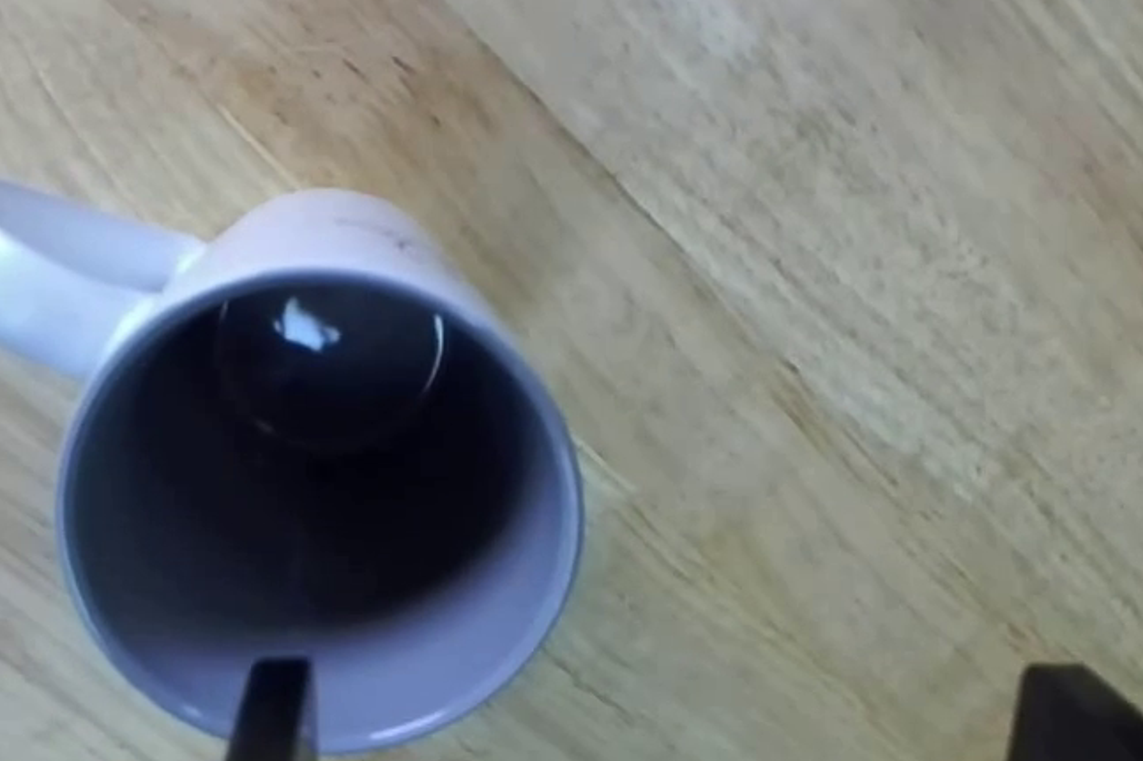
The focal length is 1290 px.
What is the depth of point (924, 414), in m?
0.343
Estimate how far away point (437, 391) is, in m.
0.330
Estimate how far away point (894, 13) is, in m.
0.300
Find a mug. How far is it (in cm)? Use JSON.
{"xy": [325, 512], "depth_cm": 31.0}
